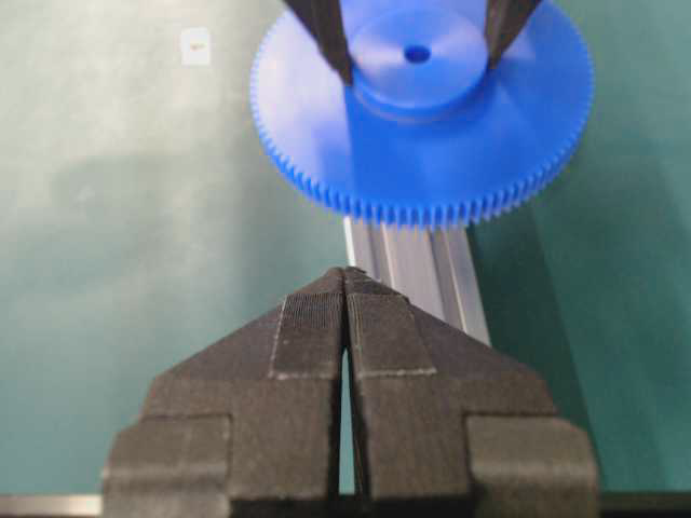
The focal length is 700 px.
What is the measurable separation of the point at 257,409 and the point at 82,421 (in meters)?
0.286

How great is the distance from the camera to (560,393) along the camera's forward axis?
33.9cm

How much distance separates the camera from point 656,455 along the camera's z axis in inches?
12.74

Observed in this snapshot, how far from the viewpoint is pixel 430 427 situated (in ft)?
0.266

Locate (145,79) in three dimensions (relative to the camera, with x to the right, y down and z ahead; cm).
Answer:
(-12.2, -11.8, 43.7)

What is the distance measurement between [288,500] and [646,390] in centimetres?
30.3

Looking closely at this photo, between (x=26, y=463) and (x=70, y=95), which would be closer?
(x=26, y=463)

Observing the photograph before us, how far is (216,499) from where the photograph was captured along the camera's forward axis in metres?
0.078

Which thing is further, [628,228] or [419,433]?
[628,228]

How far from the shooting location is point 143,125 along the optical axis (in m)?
0.420

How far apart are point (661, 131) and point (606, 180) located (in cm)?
5.0

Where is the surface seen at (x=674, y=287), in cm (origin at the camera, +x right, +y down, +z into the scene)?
(17.2, 1.0, 36.1)

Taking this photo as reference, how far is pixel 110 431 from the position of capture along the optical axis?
0.339 m

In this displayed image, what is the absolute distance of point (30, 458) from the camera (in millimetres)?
335

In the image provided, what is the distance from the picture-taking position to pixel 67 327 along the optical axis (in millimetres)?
364

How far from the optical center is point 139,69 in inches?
17.32

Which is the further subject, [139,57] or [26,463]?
[139,57]

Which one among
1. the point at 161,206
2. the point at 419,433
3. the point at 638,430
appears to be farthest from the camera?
the point at 161,206

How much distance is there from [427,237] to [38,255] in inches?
8.33

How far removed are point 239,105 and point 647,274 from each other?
0.250 metres

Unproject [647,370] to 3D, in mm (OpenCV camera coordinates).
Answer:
(149, 50, 342)

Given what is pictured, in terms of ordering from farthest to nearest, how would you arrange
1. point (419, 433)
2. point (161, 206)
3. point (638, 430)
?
point (161, 206) > point (638, 430) > point (419, 433)

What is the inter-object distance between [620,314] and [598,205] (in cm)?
6.5
